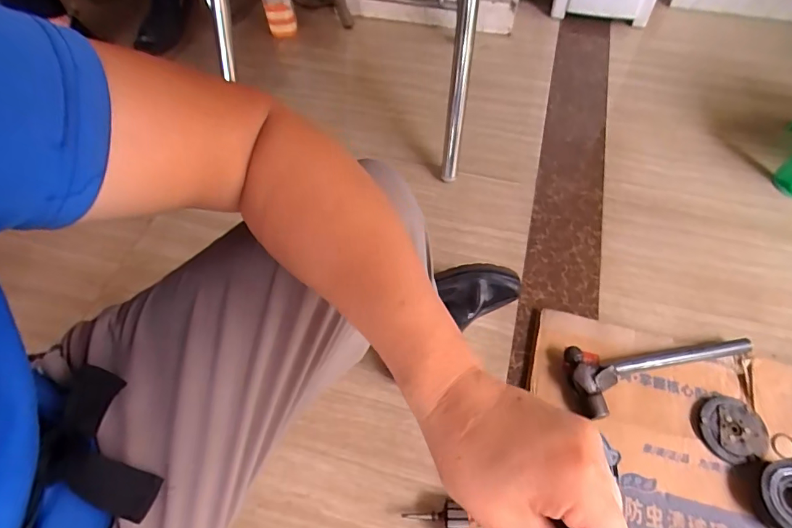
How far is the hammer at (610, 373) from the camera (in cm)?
78.8
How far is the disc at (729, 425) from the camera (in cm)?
74.6
